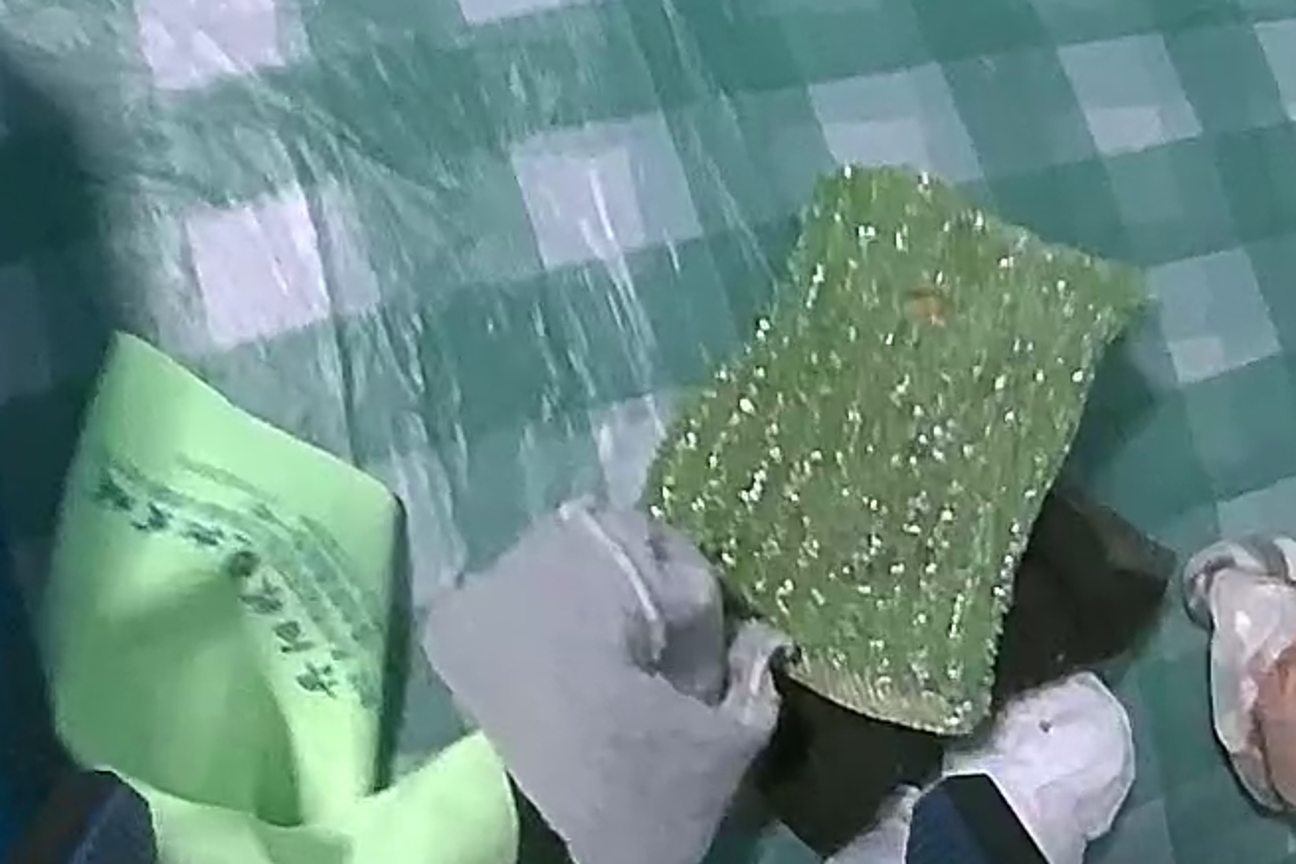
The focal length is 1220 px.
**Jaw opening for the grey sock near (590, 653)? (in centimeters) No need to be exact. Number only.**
4

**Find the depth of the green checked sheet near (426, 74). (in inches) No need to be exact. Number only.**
10

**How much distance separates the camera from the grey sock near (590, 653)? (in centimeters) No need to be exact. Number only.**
19

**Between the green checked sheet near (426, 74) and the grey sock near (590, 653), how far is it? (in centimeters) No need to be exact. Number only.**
13

